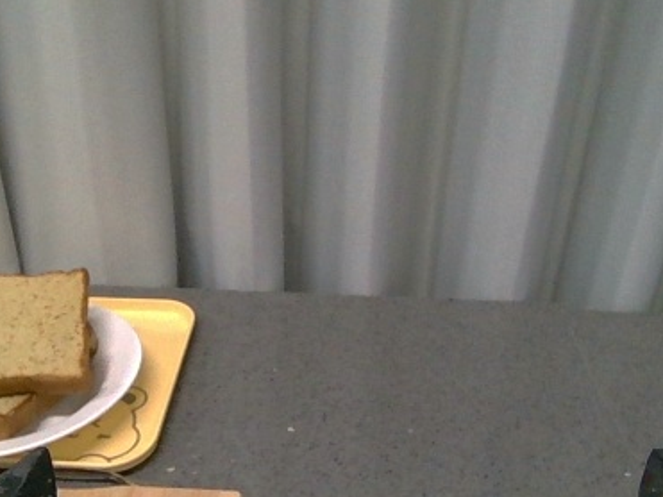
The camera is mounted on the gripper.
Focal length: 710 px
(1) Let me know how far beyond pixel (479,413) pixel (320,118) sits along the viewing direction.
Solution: approx. 115 mm
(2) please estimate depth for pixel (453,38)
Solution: approx. 664 mm
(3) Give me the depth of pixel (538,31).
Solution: approx. 629 mm
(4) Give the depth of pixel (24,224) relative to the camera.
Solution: approx. 709 mm
